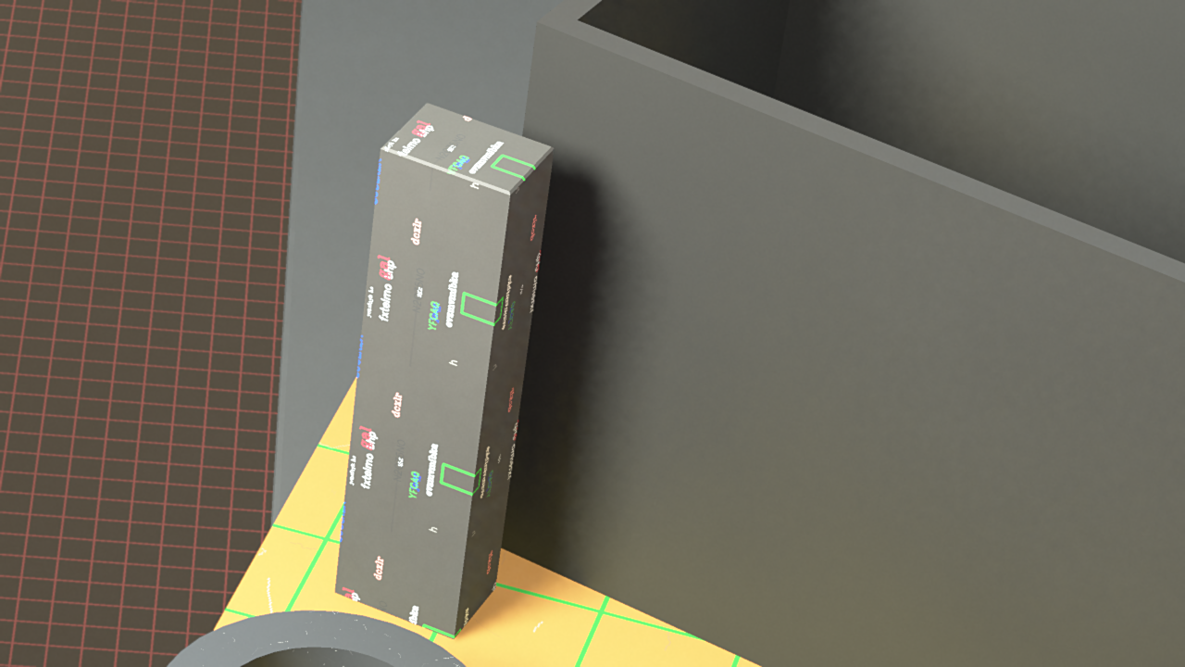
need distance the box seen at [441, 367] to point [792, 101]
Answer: ~25 centimeters
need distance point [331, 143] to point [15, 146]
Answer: ~162 centimeters
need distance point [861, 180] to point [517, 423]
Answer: ~17 centimeters
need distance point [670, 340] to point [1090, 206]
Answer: ~21 centimeters
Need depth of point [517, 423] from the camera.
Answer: ~143 centimeters
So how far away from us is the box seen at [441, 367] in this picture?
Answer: ~139 centimeters
